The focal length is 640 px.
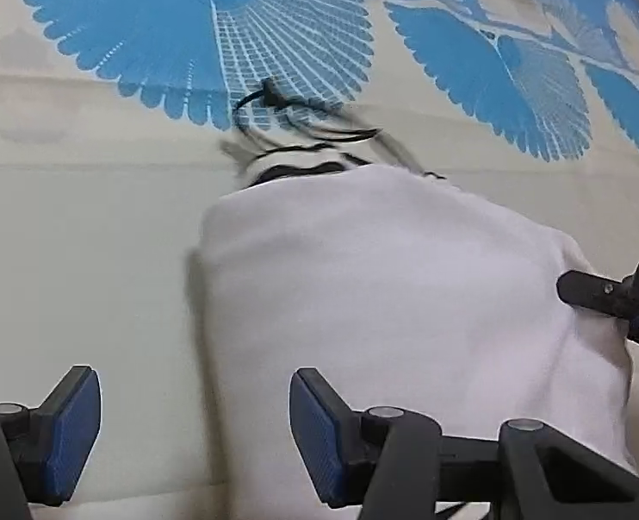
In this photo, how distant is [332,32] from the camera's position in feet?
1.46

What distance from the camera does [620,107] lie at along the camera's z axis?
66.6 centimetres

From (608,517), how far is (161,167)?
28.4cm

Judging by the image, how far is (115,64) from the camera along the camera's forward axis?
33.1 centimetres

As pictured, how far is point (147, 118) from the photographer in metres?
0.33

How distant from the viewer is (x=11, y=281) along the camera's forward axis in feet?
0.82

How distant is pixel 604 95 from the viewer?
0.66 meters

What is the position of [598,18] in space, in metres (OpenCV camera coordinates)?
(0.391, -0.314, 0.770)

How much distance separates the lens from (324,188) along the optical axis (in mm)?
251

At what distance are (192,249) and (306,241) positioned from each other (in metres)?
0.08

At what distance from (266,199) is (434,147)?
0.22 meters

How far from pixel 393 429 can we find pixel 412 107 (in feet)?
1.24

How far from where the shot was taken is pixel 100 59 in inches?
12.87

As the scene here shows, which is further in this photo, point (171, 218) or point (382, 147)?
point (382, 147)

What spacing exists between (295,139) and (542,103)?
0.986ft

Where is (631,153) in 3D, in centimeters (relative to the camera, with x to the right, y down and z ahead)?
(34.1, -10.8, 62.7)

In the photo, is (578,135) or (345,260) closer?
(345,260)

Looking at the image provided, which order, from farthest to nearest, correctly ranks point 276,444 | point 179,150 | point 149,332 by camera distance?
point 179,150, point 149,332, point 276,444

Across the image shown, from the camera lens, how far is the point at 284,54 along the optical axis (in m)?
0.41

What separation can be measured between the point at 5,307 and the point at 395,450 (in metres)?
0.21

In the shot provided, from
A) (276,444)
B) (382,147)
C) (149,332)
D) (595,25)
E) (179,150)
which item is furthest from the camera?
(595,25)

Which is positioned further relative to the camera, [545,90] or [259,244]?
[545,90]

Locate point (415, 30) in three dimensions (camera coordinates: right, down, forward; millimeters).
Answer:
(84, -186, 504)
